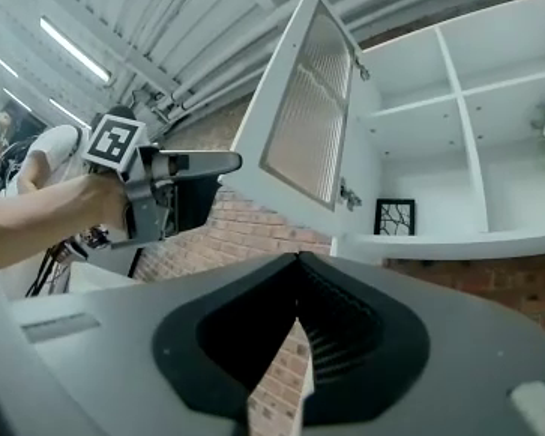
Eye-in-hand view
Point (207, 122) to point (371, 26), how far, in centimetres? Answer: 189.4 centimetres.
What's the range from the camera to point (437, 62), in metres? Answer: 0.524 metres.
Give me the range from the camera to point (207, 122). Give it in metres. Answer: 2.300 metres.
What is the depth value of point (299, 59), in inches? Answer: 15.3 inches.
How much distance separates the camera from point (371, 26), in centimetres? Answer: 95.2 centimetres.
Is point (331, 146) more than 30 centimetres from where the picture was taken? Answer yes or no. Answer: Yes.
